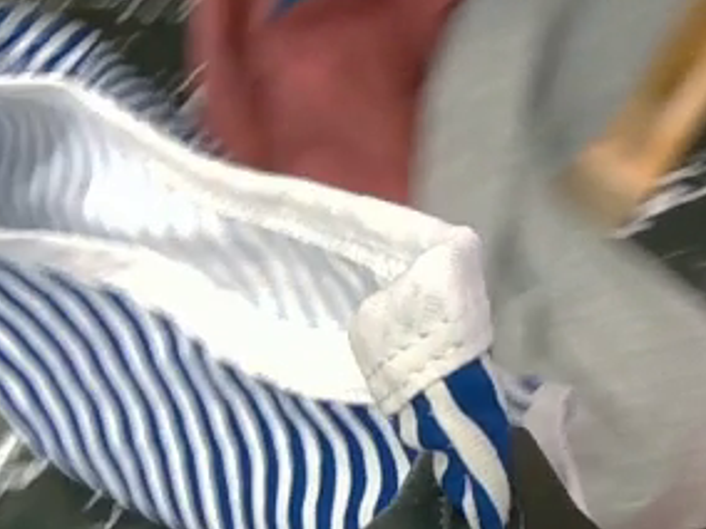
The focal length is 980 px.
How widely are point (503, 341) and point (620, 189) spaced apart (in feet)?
0.345

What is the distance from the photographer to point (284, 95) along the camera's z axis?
1.360ft

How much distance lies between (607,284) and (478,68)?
0.126 metres

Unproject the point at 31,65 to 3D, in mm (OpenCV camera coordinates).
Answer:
(-148, -92, 485)

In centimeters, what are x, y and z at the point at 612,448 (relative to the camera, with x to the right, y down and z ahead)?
(12.1, 8.6, 44.1)

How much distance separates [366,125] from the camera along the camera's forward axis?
0.437 meters

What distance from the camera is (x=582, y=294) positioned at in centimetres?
46.0

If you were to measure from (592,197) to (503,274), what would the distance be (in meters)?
0.085

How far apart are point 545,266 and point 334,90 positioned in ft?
0.415

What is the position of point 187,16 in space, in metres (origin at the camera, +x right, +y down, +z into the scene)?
(-0.085, -0.131, 0.542)

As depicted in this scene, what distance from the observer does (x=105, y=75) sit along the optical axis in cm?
50.9

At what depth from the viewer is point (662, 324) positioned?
492 millimetres

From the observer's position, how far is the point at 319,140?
42.8cm

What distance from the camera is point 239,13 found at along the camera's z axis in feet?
1.440

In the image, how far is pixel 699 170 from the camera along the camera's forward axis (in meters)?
0.547

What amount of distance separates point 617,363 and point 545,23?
161mm

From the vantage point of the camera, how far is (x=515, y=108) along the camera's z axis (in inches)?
16.86
